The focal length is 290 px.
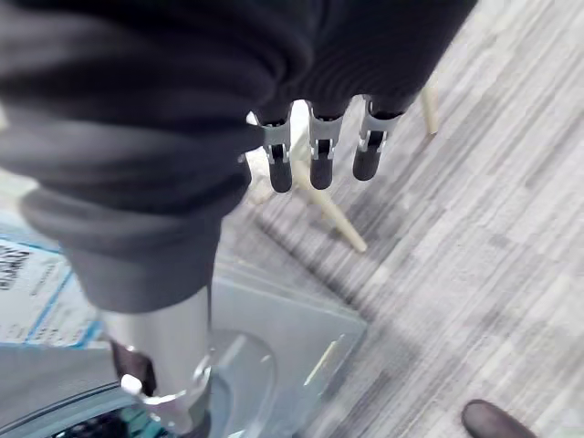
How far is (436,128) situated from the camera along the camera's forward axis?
2.281 ft

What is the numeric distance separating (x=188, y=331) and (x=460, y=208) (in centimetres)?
67.3

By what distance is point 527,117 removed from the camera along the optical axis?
604 millimetres

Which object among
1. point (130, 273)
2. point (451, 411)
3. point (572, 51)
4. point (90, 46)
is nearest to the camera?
point (90, 46)

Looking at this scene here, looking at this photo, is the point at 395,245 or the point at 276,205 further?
the point at 276,205

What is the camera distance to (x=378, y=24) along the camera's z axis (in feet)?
0.202

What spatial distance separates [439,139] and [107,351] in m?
0.766

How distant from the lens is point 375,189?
0.729 m

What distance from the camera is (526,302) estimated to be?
0.499 m

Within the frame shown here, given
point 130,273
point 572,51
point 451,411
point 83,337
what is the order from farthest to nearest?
point 572,51
point 451,411
point 83,337
point 130,273

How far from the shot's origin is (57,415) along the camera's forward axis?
18.6 cm

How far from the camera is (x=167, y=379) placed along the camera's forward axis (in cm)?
8.0

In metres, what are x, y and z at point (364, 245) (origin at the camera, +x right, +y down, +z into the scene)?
(0.200, 0.030, 0.668)

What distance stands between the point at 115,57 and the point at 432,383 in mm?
643

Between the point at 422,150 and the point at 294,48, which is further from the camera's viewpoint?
the point at 422,150

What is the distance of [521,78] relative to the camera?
64.2 cm

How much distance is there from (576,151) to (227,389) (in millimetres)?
731

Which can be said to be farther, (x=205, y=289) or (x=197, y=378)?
(x=197, y=378)

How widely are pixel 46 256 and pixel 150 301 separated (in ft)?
0.396

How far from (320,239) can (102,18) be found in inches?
28.86

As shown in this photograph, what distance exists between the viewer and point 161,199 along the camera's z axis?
53 millimetres

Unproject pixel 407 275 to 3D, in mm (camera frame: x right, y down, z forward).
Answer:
(273, 89, 611)

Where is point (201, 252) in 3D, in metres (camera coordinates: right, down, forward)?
(-0.018, 0.004, 0.066)
